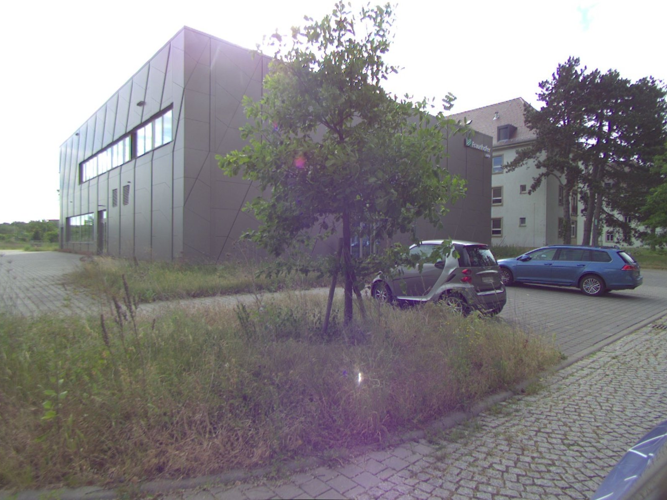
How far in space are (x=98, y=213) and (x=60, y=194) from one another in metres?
13.7

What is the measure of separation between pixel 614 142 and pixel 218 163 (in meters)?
39.9

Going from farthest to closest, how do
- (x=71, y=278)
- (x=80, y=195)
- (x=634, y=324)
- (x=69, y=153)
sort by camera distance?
(x=69, y=153) > (x=80, y=195) > (x=71, y=278) > (x=634, y=324)

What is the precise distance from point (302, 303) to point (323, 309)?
541mm

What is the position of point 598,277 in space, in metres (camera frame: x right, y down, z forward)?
(7.92, 0.79, 12.97)

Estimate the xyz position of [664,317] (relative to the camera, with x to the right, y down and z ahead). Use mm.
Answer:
(7255, 1434, 9589)

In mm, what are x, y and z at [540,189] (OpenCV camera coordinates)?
(21525, -6123, 44690)

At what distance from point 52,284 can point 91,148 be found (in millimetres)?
21448

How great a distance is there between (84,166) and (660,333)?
116 feet

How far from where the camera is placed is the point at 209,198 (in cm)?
1798

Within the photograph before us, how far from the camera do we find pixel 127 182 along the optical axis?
74.4 feet

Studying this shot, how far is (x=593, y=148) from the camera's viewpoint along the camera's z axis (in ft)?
119

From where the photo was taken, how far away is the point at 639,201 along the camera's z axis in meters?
35.5

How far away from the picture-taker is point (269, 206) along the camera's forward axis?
611 cm

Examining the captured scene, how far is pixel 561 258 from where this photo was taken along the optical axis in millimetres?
13601

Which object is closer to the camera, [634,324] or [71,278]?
[634,324]

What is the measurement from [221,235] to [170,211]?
8.12 ft

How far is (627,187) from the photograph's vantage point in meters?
38.0

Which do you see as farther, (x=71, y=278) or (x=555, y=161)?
(x=555, y=161)

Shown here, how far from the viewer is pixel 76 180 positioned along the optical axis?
106 ft

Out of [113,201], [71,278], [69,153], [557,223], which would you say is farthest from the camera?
[557,223]

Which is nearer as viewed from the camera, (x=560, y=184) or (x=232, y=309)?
(x=232, y=309)

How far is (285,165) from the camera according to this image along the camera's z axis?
5.46 metres
